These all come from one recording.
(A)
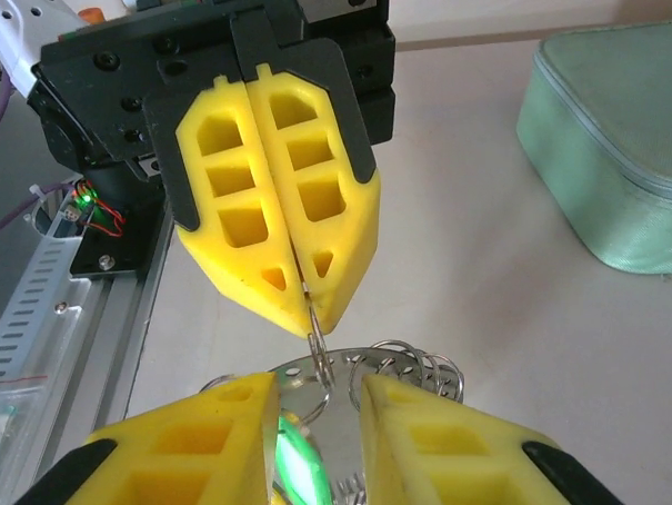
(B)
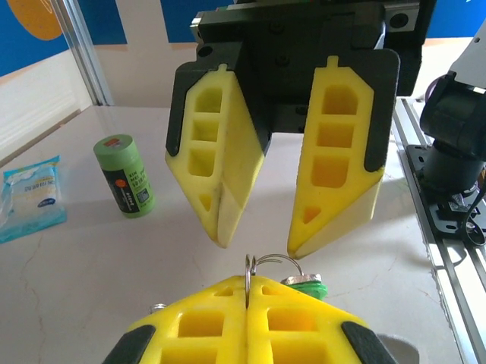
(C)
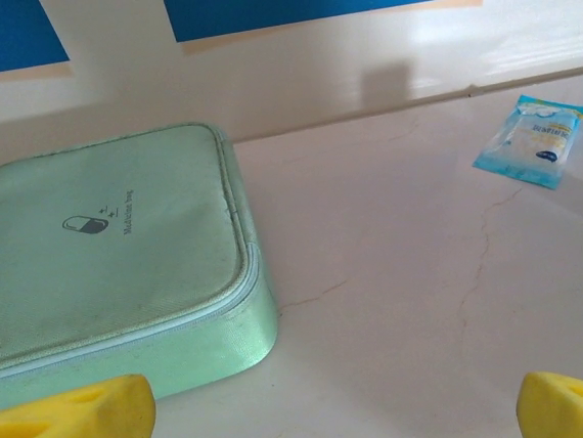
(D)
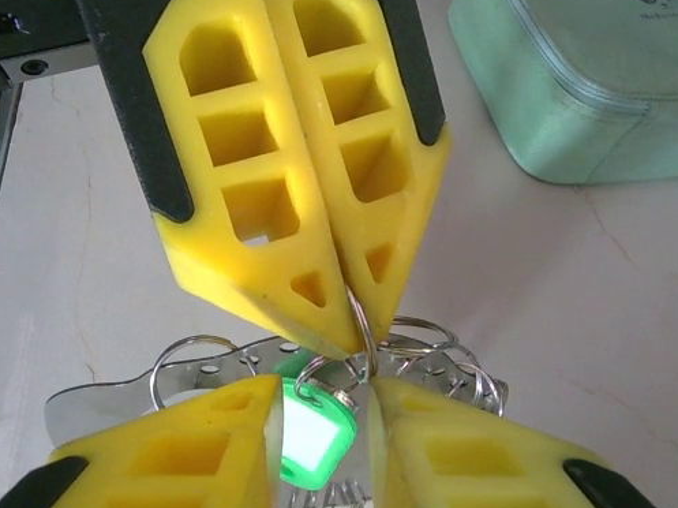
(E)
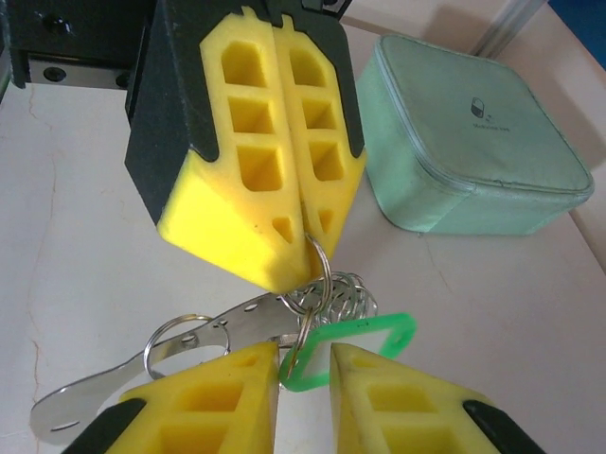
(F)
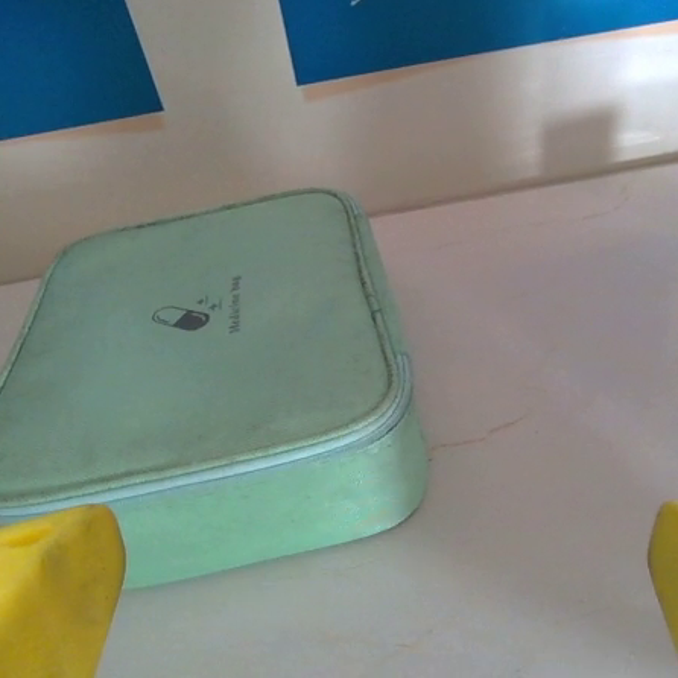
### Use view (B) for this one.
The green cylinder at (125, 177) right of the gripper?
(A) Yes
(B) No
B

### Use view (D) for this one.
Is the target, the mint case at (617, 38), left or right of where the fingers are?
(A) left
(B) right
B

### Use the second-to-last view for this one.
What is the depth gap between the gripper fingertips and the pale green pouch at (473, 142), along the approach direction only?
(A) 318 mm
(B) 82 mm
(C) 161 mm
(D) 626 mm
A

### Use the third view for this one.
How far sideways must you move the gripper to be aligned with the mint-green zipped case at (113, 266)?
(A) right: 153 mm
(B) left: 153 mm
B

